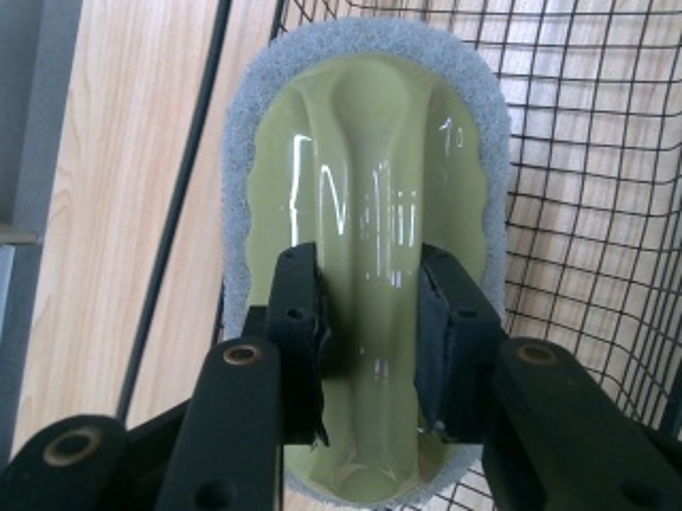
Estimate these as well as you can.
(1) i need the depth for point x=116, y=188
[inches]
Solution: 12.4 in.
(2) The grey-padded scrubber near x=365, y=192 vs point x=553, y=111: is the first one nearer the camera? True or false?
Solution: True.
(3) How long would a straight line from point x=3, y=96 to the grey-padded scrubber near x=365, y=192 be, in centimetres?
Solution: 174.6 cm.
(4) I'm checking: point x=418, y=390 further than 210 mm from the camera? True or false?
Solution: False.
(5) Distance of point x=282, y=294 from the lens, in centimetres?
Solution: 8.3 cm.
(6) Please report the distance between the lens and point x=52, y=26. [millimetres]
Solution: 1283 mm.
